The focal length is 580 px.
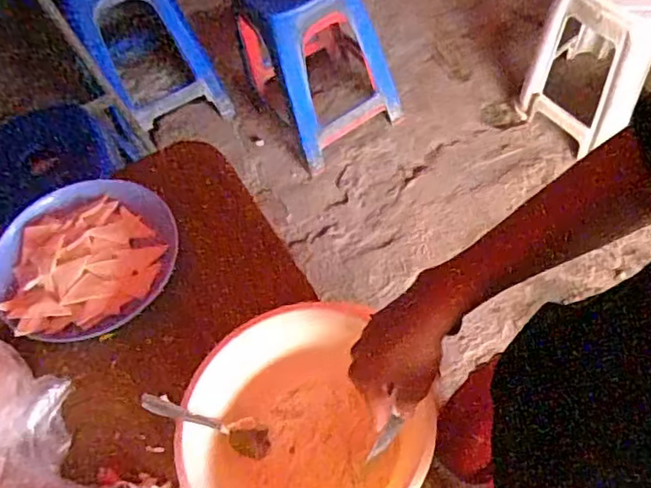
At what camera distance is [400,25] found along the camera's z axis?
6.785 ft

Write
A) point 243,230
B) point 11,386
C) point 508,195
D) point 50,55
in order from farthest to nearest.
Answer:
1. point 508,195
2. point 50,55
3. point 243,230
4. point 11,386

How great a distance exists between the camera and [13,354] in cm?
72.4

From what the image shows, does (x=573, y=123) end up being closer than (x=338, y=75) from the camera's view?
Yes

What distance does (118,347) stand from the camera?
0.755m

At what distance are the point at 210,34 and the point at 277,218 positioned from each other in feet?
3.547

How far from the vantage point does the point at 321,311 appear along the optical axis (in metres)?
0.626

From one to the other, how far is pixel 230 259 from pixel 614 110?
1162 mm

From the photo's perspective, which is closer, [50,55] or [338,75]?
[50,55]

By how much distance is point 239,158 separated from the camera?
6.072ft

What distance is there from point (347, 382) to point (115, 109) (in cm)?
117.2

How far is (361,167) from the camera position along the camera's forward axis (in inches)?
68.56

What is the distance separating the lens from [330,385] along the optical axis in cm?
66.5

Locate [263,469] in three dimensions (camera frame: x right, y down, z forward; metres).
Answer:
(-0.064, 0.243, 0.630)

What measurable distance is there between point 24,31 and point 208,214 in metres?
0.808

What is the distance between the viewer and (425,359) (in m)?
0.446

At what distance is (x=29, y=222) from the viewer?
2.690 ft

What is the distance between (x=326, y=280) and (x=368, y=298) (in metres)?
0.124

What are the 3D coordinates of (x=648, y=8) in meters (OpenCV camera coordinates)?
(0.728, -0.534, 1.259)

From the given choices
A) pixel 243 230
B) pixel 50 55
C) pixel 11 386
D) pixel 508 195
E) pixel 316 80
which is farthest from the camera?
pixel 316 80

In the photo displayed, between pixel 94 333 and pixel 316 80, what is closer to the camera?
pixel 94 333

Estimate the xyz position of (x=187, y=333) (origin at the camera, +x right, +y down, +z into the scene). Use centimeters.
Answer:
(-17.2, 11.6, 78.1)

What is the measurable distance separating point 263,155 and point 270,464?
131.6cm
